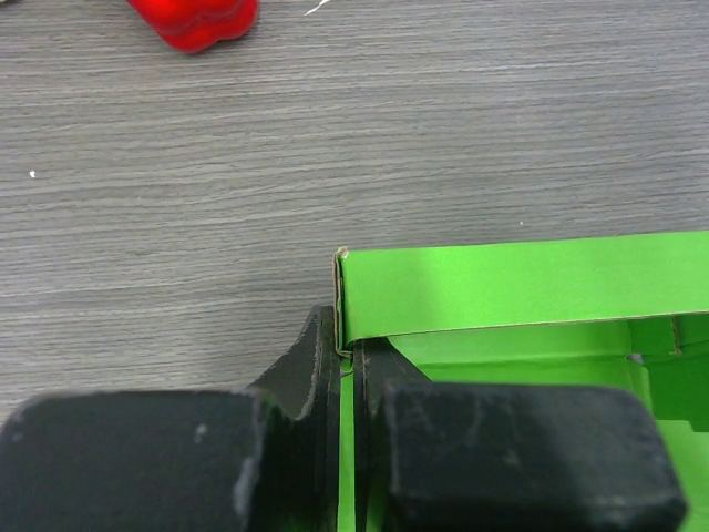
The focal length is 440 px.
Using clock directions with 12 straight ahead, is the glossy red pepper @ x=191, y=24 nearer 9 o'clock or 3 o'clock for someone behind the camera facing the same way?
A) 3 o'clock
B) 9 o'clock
B) 9 o'clock
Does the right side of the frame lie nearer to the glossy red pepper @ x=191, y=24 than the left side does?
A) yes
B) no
B) no
